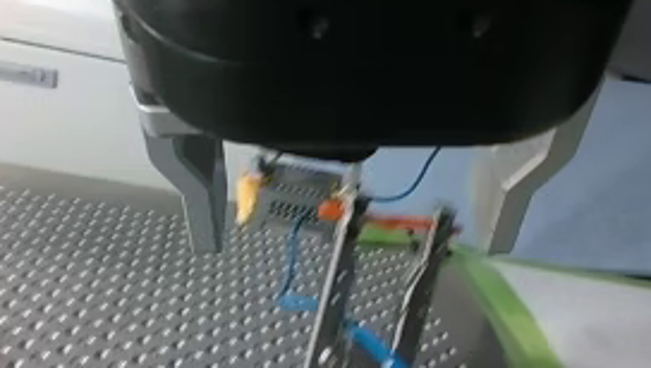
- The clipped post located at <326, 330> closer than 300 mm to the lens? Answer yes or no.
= Yes.
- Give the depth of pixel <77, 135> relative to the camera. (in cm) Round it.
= 110
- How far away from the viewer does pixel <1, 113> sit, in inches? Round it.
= 42
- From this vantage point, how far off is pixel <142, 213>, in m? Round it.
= 0.60
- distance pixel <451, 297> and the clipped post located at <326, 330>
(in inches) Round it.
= 15
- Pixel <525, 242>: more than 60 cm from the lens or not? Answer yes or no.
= Yes.
